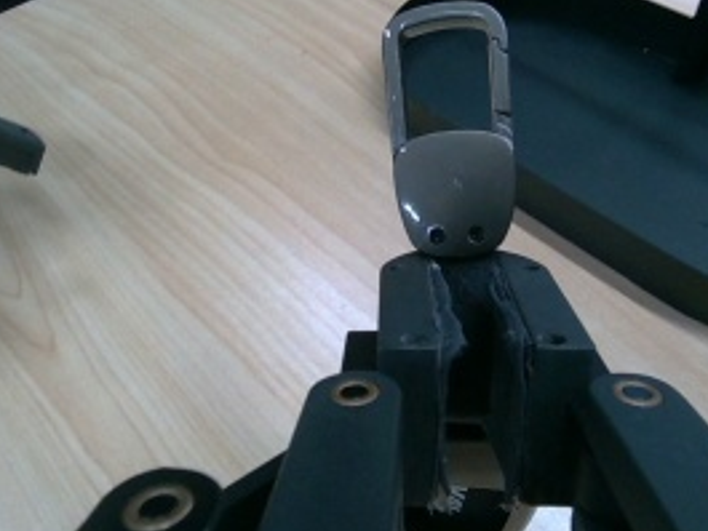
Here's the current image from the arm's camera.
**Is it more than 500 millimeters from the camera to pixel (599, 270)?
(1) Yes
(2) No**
(2) No

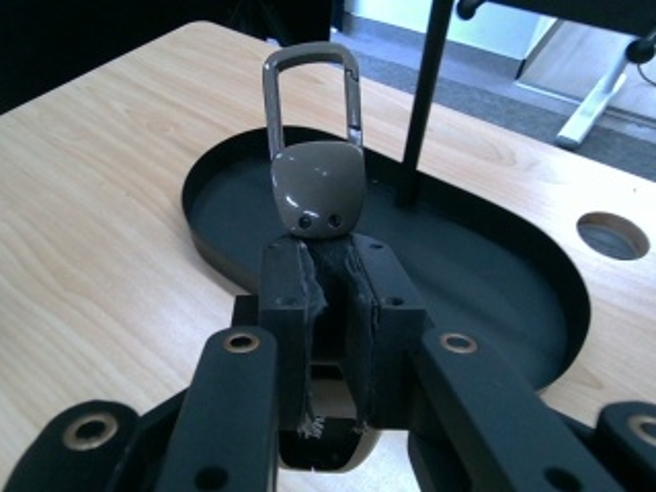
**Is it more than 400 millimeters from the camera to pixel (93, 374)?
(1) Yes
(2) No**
(2) No

